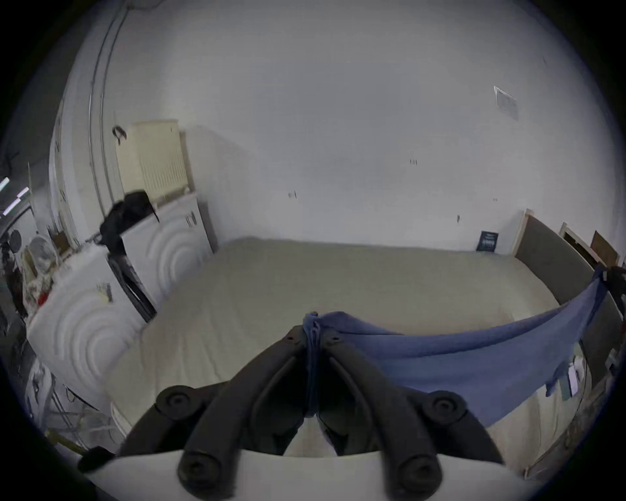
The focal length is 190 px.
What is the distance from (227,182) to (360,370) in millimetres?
1192

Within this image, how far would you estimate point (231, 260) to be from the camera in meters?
0.918

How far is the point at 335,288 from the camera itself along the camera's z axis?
0.711 metres

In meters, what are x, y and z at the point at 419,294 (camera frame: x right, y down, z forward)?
(0.417, 0.169, 0.640)

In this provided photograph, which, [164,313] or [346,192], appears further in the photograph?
[346,192]

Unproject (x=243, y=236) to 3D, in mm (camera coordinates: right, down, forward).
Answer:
(-472, -99, 1187)

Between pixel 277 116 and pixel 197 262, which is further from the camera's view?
pixel 197 262

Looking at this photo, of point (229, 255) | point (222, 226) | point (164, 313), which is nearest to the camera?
point (164, 313)

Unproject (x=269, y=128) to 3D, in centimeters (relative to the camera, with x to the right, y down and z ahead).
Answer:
(-22.8, -64.2, 81.4)

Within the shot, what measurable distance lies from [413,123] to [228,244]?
1245mm

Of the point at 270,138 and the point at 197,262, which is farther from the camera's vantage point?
the point at 197,262

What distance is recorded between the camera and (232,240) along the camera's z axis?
112.1 cm

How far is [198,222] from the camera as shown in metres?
1.004

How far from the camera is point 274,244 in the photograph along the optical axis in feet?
3.463

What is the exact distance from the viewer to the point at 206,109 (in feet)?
2.528

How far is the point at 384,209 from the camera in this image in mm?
936

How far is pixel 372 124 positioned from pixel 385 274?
0.715 metres

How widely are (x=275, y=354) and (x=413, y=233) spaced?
1.084m

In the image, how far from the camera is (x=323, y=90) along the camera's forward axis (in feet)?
2.200

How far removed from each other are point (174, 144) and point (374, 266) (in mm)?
1326

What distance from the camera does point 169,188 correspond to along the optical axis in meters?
0.815

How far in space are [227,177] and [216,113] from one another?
1.369 ft

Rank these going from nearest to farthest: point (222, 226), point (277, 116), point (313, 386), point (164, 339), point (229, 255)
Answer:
1. point (313, 386)
2. point (164, 339)
3. point (277, 116)
4. point (229, 255)
5. point (222, 226)
